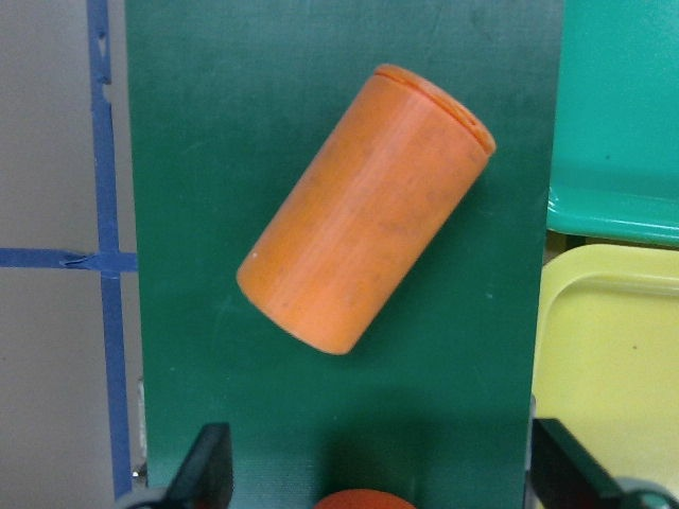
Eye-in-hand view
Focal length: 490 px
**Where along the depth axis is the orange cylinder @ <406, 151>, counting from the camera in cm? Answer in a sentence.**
That's 13.3 centimeters.

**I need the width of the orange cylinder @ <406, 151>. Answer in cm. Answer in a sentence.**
That'd be about 4.2 centimeters.

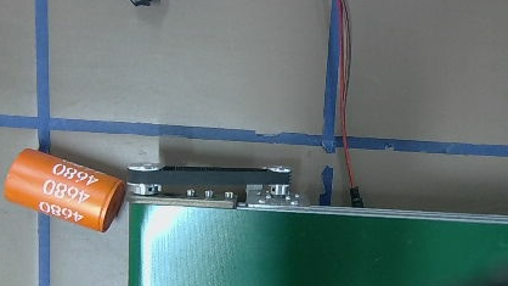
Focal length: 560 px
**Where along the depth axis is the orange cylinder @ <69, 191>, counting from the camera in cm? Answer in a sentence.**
That's 43.9 centimeters.

